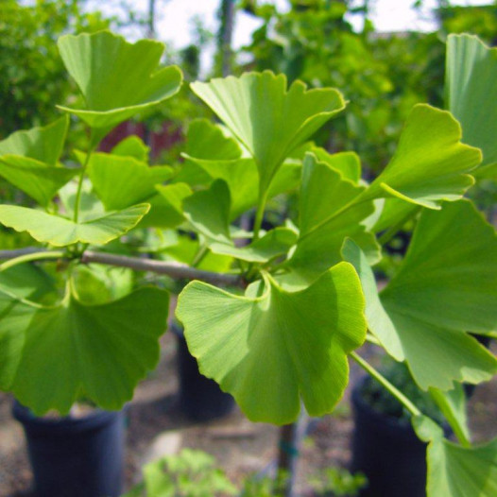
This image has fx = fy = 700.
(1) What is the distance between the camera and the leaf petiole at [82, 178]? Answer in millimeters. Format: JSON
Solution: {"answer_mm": 288}
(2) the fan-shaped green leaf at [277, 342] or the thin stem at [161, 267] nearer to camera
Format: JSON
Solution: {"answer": "fan-shaped green leaf"}
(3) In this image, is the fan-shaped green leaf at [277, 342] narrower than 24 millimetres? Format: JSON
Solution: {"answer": false}
